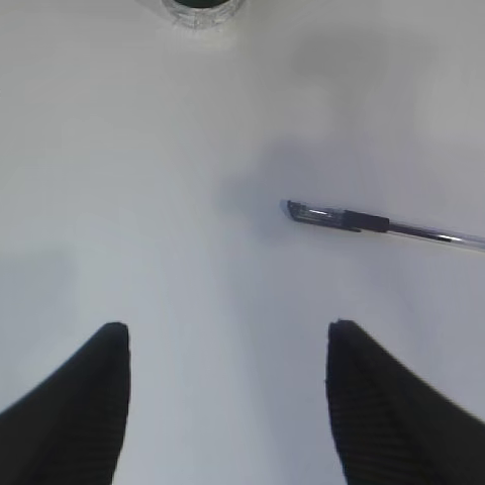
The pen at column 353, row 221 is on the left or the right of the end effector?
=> Right.
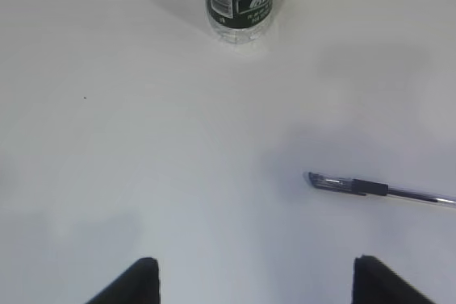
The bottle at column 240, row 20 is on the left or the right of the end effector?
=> Left.
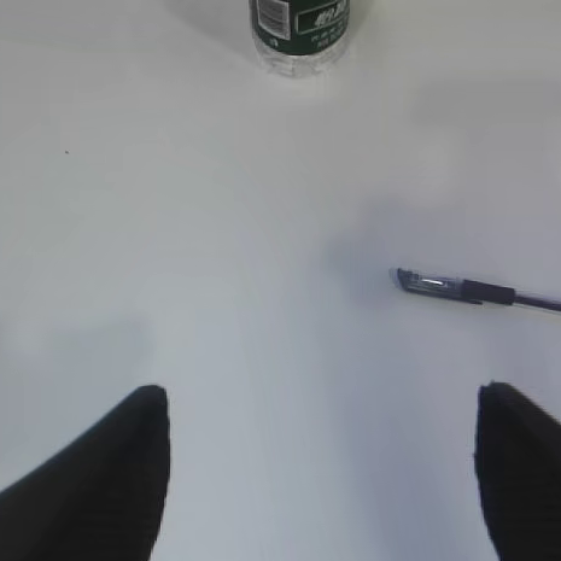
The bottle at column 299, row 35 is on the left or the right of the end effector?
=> Left.
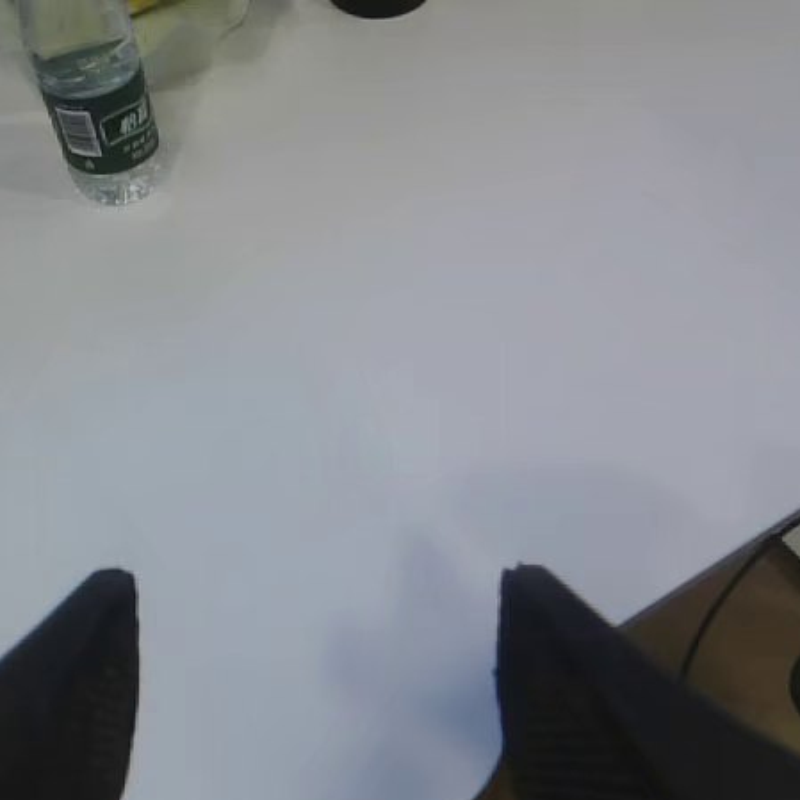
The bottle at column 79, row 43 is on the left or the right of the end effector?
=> Left.
